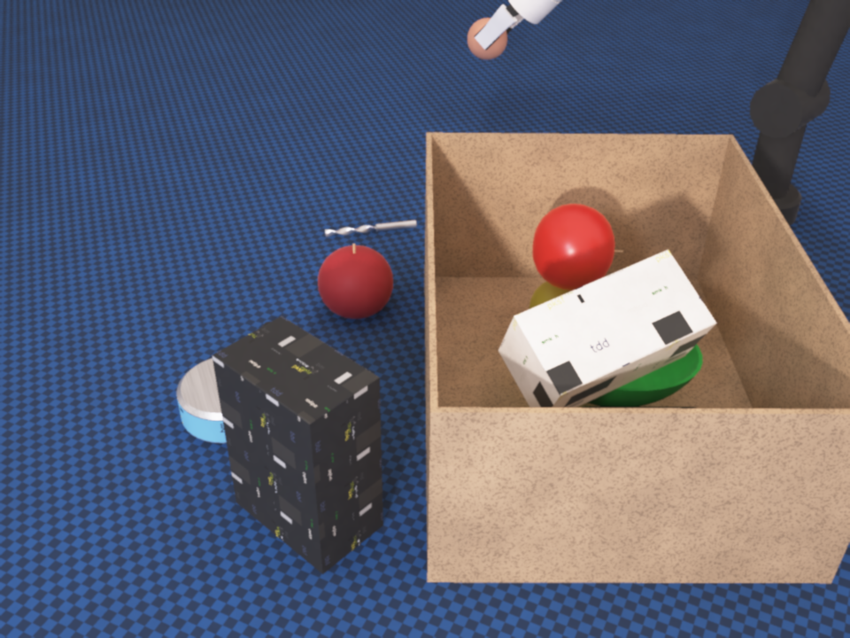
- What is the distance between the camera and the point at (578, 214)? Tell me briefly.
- Maybe 0.812 m.
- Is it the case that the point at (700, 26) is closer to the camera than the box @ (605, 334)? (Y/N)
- N
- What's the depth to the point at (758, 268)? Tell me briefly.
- It's roughly 0.819 m from the lens.
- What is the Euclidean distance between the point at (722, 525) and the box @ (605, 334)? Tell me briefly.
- 0.157 m or so.
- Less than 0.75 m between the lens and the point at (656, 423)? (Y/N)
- Y
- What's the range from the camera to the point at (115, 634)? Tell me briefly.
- Estimated at 0.642 m.
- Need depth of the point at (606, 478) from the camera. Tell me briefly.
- 0.614 m or so.
